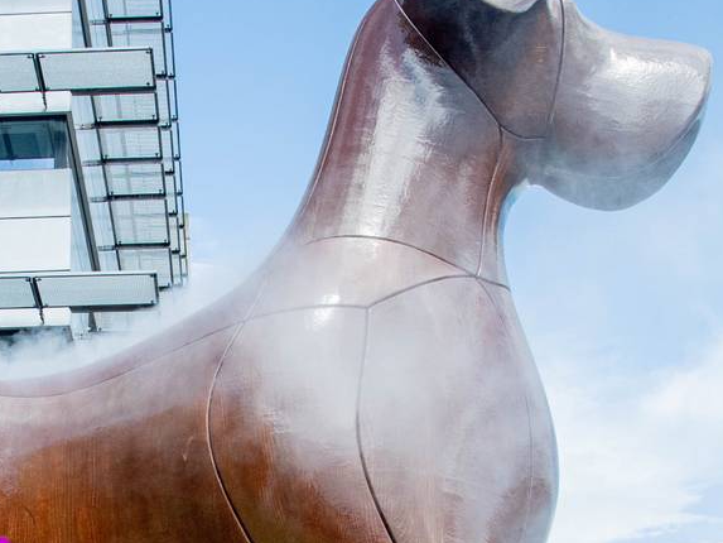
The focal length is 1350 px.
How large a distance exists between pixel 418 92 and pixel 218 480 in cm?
115

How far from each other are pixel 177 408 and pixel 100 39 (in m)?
19.8

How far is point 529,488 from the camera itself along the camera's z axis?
3.19m

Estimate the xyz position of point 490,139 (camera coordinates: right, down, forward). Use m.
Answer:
(0.32, -0.33, 3.53)

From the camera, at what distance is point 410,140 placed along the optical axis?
3.46 m

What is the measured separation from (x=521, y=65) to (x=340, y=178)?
535mm

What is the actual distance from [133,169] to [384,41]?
19.0 m

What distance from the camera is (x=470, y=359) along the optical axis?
3.18 m

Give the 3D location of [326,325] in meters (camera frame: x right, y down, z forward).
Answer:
(-0.08, 0.12, 3.12)

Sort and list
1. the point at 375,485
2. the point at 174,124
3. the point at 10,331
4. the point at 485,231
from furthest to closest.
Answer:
the point at 174,124 > the point at 10,331 > the point at 485,231 > the point at 375,485

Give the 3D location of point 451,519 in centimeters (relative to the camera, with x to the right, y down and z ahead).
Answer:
(20, 55, 300)

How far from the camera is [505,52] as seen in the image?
349cm

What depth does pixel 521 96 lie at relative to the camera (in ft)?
11.6

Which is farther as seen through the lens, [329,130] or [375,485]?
[329,130]

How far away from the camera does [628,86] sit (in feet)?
11.9

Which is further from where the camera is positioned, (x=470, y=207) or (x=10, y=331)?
(x=10, y=331)

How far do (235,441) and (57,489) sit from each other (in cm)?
48

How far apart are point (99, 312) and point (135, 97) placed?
3375mm

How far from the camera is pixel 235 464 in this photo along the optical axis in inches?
118

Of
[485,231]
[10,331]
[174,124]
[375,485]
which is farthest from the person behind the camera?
[174,124]

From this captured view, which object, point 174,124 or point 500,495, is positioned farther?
point 174,124

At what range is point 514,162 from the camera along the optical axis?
3.58 metres

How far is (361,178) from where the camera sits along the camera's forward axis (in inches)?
135
